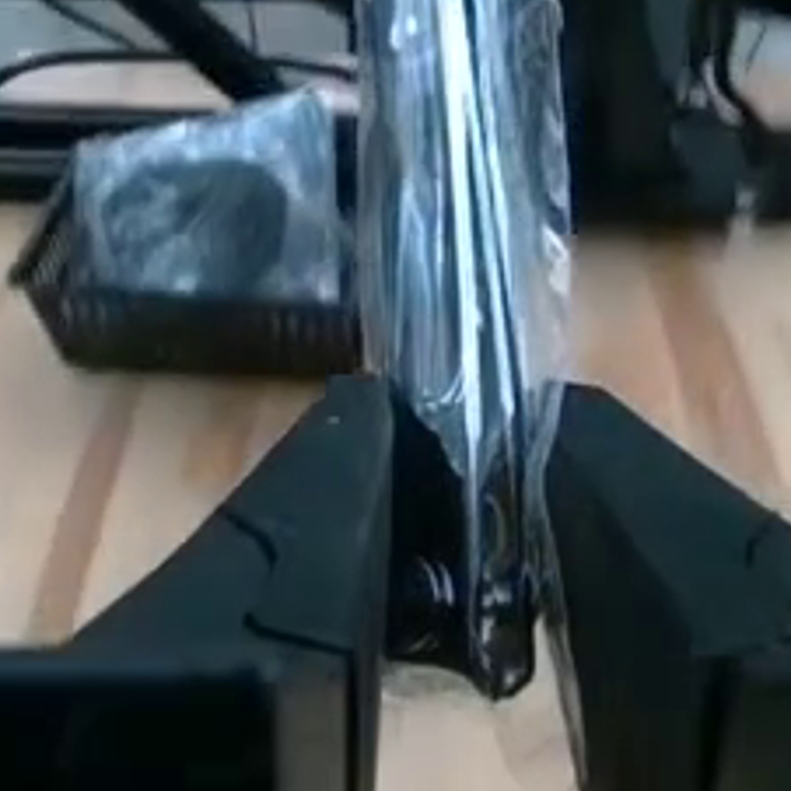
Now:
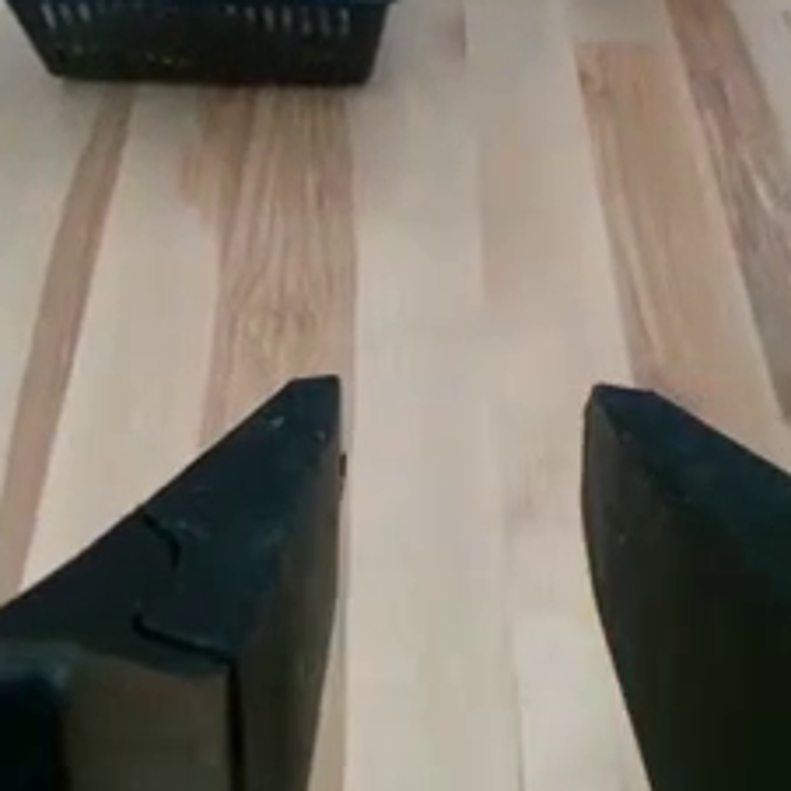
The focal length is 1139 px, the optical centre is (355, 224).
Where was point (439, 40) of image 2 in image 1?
hidden
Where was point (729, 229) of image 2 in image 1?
hidden
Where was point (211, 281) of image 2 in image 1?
hidden
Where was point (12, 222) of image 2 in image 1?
[13, 511]
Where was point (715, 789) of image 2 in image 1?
on the gripper
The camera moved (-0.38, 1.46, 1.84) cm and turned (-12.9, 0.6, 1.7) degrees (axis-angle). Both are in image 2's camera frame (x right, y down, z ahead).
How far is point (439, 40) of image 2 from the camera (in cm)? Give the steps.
Same point in image 1: hidden, so can't triangulate
Estimated depth ≈ 47.6 cm
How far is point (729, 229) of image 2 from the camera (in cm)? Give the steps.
Same point in image 1: hidden, so can't triangulate
Estimated depth ≈ 40.0 cm
